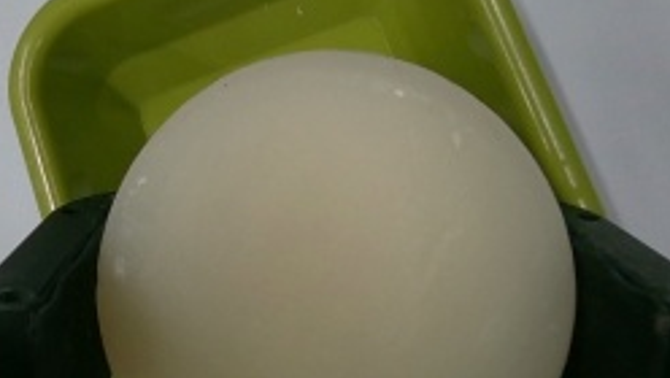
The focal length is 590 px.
Seen from the camera, which is farther off, the lime-green soap dish at (230, 25) or the round cream soap bar at (339, 279)?
A) the round cream soap bar
B) the lime-green soap dish
=> B
Estimate the distance from the camera to pixel (587, 268).
A) 82 mm
B) 129 mm
=> A
From the camera's point of view, which is nearer: pixel (206, 176) or pixel (155, 79)?
A) pixel (155, 79)
B) pixel (206, 176)
=> B
depth from camera for pixel (611, 247)
A) 81 mm
B) 154 mm
C) 295 mm
=> A
Given pixel (141, 49) and pixel (101, 322), return the one farther from the camera.
A) pixel (141, 49)
B) pixel (101, 322)
=> A
Estimate the distance from the camera to pixel (295, 179).
A) 41 mm
B) 73 mm
=> B
how far between the round cream soap bar at (339, 279) and the lime-green soap dish at (230, 25)
A) 74 mm
B) 133 mm
=> A
